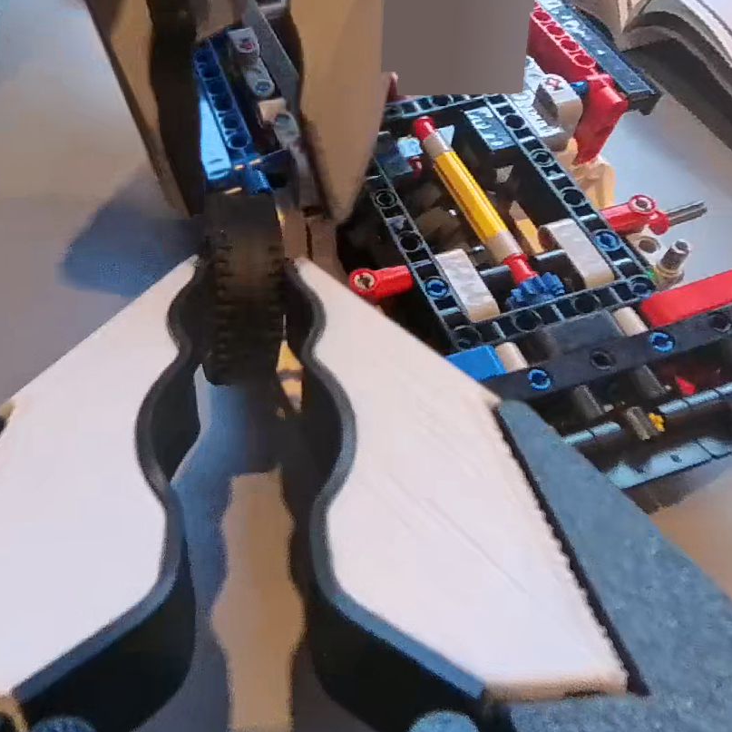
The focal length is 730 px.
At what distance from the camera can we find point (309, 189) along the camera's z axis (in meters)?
0.203

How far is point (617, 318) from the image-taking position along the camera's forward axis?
0.614ft

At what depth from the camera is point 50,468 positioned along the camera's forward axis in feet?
0.268

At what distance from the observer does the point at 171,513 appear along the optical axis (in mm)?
79

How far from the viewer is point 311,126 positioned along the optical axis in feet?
0.486

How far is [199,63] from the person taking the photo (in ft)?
0.723

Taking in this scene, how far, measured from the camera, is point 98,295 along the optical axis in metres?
0.248

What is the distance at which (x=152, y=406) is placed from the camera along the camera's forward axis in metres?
0.093

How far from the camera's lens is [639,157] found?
31.2 centimetres
